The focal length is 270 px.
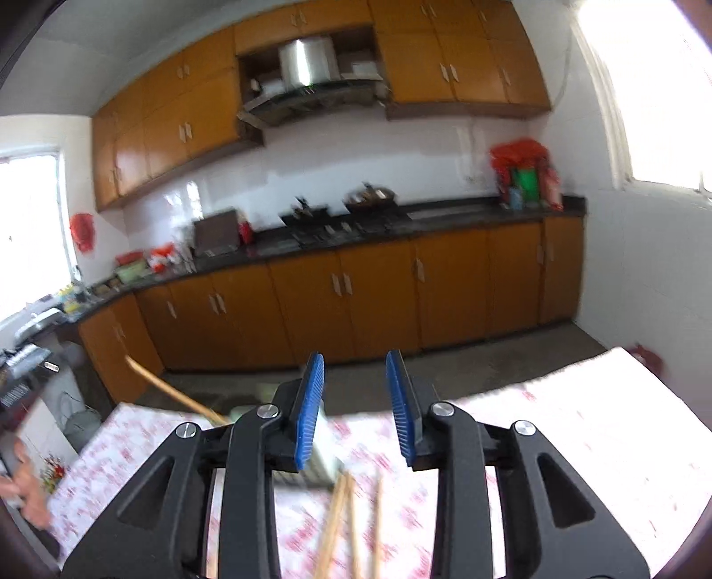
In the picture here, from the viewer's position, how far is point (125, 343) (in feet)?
4.440

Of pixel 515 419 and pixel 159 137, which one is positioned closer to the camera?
pixel 515 419

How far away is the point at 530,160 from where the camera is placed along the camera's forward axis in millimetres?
1424

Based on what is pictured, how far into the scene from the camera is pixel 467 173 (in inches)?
67.97

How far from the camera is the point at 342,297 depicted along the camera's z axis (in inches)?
57.47

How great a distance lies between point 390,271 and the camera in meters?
1.404

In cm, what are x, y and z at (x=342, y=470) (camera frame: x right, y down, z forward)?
(-1.9, 25.7, 32.9)

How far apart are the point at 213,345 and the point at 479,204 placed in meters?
2.076

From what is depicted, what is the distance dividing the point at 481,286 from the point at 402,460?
4.176 feet

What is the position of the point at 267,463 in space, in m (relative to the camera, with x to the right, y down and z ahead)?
(-0.025, 0.050, 0.064)

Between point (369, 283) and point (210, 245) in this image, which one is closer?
point (369, 283)

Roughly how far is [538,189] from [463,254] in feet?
2.804

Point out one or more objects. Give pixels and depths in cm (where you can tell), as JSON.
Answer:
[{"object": "holder", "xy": [323, 452], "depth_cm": 29.4}, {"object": "floral tablecloth", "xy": [578, 423]}]

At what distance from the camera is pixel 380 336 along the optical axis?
1.533 metres

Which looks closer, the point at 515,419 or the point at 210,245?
the point at 515,419

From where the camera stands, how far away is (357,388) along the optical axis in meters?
1.426

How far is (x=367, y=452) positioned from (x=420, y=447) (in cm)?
35.2

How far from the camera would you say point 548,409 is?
338 mm
